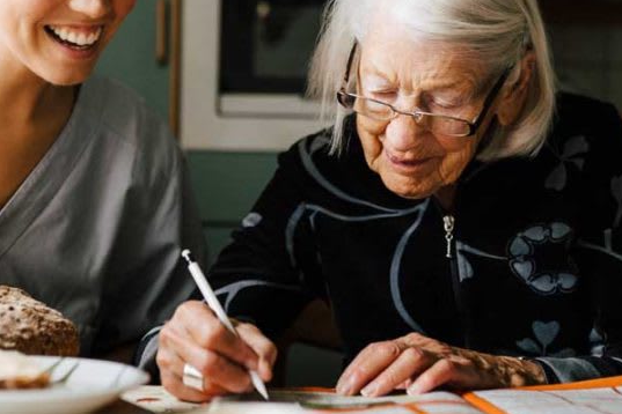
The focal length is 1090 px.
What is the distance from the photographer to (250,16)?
2661mm

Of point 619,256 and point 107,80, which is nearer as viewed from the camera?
point 619,256

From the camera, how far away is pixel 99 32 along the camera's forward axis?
56.9 inches

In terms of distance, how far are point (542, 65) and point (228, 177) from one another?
4.48 feet

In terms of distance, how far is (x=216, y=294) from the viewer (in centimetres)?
134

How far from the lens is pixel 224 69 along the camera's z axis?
2660 mm

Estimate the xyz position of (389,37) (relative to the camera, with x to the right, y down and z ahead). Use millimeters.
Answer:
(94, -202, 1298)

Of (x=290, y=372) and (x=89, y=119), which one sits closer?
(x=89, y=119)

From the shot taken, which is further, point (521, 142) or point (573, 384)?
point (521, 142)

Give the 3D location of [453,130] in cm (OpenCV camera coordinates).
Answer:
(17, -9, 132)

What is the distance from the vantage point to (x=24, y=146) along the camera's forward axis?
1518 mm

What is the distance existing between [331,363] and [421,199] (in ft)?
4.21

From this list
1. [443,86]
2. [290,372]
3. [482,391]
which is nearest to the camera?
[482,391]

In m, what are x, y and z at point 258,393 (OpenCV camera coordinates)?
(-0.05, 0.17, 1.00)

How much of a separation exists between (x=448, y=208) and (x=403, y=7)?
0.27m

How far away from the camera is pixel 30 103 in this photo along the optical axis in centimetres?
152

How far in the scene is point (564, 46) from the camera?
3.28m

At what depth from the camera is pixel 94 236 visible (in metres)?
1.54

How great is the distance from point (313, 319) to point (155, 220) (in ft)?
0.93

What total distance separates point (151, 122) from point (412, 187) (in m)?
0.48

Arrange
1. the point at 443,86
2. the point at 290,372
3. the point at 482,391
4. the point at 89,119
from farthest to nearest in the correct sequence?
the point at 290,372 → the point at 89,119 → the point at 443,86 → the point at 482,391

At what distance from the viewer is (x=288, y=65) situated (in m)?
2.69

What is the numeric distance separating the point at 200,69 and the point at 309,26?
293 mm
